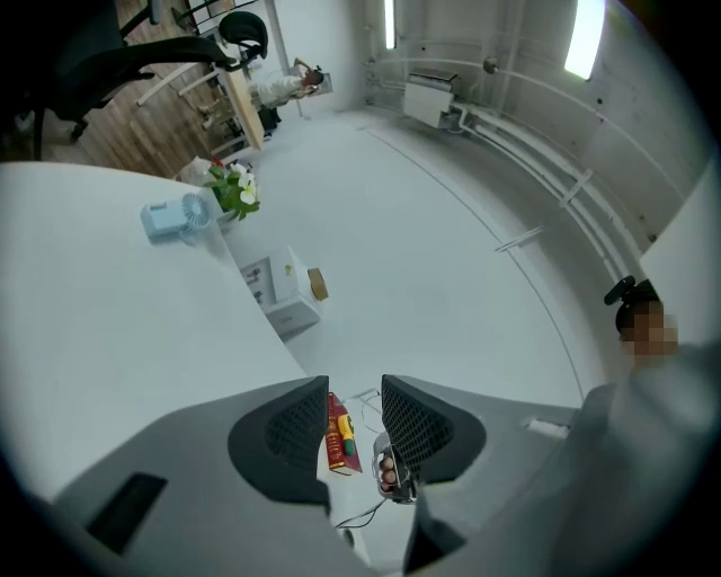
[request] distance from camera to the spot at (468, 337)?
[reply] about 74.8 centimeters
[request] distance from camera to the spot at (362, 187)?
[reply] about 130.5 centimeters
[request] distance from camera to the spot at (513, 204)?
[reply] about 99.3 centimeters
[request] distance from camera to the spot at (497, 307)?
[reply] about 77.0 centimeters
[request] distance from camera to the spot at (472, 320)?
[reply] about 77.3 centimeters
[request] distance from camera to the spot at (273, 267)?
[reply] about 73.2 centimeters
